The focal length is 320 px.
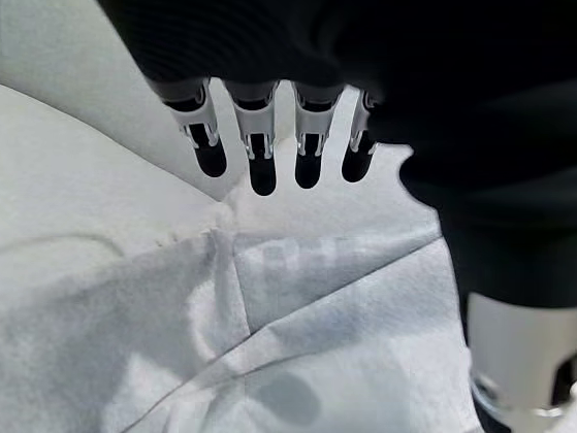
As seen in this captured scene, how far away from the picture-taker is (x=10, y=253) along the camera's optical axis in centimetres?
21.0

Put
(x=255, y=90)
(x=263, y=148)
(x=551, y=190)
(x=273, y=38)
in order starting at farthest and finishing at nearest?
(x=263, y=148), (x=255, y=90), (x=273, y=38), (x=551, y=190)

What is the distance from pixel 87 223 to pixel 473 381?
0.280 metres

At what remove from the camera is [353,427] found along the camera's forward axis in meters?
0.171

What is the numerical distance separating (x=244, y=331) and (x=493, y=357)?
0.162m

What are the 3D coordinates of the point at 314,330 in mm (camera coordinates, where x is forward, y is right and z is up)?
(199, 16, -72)

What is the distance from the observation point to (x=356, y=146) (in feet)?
0.551

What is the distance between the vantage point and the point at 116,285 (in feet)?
0.613

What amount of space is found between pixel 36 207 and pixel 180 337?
0.159 metres

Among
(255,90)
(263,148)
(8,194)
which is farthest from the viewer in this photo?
(8,194)

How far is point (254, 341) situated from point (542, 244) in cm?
17.9

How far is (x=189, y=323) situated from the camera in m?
0.203

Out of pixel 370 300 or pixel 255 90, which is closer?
pixel 255 90

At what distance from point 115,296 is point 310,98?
0.154 m

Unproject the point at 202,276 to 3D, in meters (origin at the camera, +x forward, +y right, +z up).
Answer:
(0.217, -0.058, -0.041)

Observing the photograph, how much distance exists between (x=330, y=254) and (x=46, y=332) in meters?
0.165

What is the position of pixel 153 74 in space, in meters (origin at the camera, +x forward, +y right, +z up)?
(0.087, -0.035, 0.037)

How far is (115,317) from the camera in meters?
0.183

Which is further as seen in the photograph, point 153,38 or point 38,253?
point 38,253

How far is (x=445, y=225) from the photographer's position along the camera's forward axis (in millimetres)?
62

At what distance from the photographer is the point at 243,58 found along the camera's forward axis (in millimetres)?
74

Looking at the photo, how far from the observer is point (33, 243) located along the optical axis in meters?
0.223
